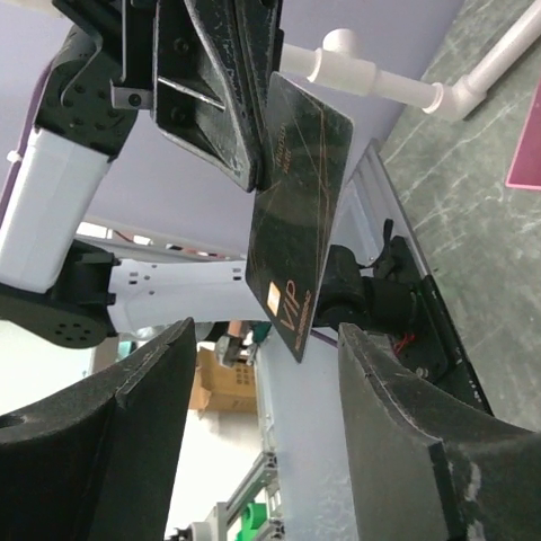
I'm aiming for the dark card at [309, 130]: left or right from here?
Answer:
right
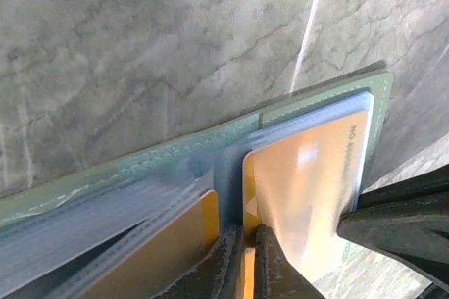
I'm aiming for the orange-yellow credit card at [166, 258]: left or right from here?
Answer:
left
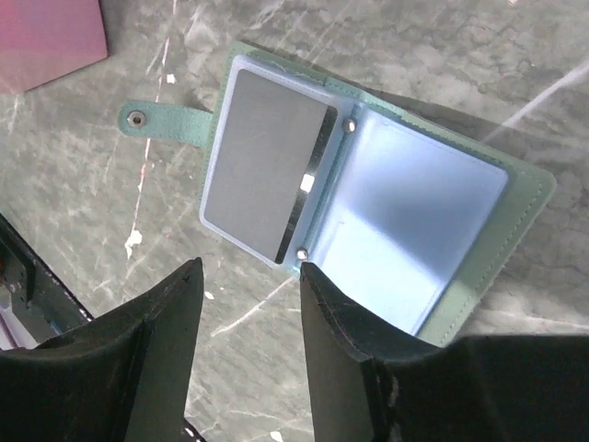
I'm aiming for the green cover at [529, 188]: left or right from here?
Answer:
right
